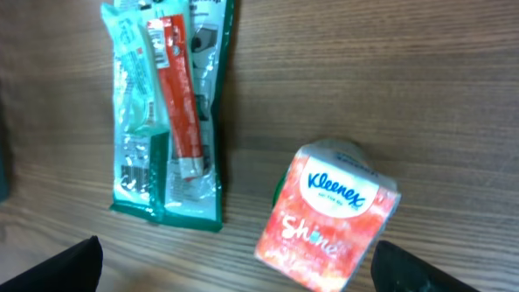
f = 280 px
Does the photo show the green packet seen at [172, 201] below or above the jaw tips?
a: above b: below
a

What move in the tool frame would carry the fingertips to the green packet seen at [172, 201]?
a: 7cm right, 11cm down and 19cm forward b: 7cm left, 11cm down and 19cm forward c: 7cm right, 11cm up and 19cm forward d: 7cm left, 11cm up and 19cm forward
b

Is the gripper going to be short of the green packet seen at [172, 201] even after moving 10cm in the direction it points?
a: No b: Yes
b

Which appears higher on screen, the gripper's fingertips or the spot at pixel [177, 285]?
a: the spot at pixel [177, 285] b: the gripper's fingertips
b

